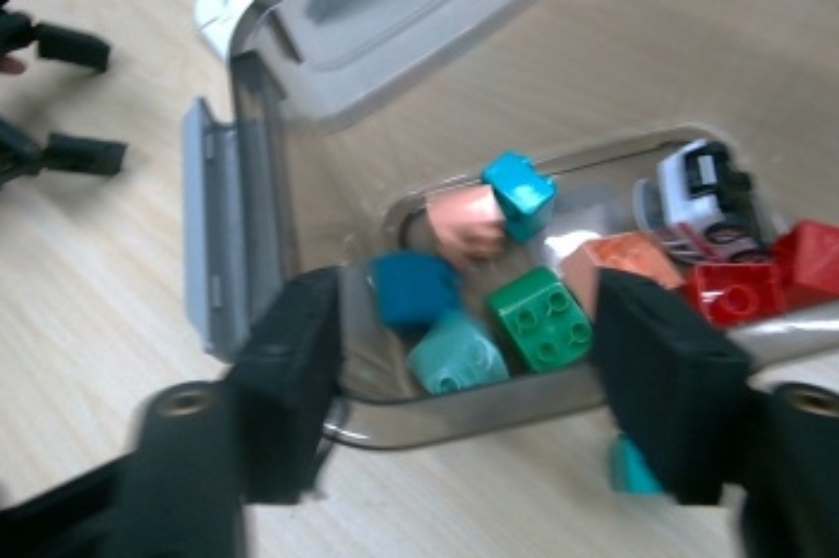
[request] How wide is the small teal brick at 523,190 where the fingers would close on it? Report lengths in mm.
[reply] 24 millimeters
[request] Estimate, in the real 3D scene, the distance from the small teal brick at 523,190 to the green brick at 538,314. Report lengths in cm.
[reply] 5.8 centimeters
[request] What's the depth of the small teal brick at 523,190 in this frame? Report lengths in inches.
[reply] 9.4 inches
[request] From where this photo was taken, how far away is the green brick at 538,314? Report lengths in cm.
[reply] 22.6 centimeters
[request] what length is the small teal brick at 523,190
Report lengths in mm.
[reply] 40 millimeters
